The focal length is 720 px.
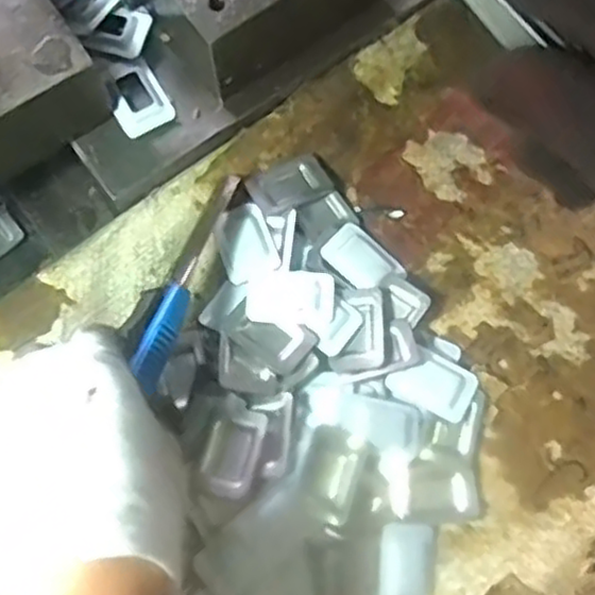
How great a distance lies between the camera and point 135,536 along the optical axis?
22.5 centimetres

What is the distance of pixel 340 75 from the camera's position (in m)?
0.382

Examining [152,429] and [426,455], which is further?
[426,455]

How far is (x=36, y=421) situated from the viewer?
260mm

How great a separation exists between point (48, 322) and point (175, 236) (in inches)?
2.89

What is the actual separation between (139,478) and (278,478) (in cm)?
8.0

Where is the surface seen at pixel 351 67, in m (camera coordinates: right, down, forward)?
(0.027, -0.114, 0.383)

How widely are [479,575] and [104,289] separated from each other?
22.2cm

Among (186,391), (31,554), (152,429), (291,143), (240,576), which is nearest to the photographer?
(31,554)

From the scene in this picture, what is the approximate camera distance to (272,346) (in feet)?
1.101

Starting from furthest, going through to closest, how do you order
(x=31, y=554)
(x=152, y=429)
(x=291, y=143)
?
(x=291, y=143), (x=152, y=429), (x=31, y=554)

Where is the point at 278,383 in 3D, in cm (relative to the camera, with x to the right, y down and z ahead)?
(-0.8, 4.0, 32.8)

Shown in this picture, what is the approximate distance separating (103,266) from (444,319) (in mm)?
168

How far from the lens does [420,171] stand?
0.380m

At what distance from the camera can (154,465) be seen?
0.844ft

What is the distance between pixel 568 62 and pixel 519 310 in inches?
4.97

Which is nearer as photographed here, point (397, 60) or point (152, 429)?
point (152, 429)

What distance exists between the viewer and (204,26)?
1.102 feet

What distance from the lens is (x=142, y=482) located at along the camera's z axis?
9.59 inches

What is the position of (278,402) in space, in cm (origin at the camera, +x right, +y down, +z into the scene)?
(-0.8, 4.8, 32.6)

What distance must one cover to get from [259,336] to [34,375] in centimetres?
10.3

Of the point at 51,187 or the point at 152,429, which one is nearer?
the point at 152,429

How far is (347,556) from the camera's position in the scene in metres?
0.309
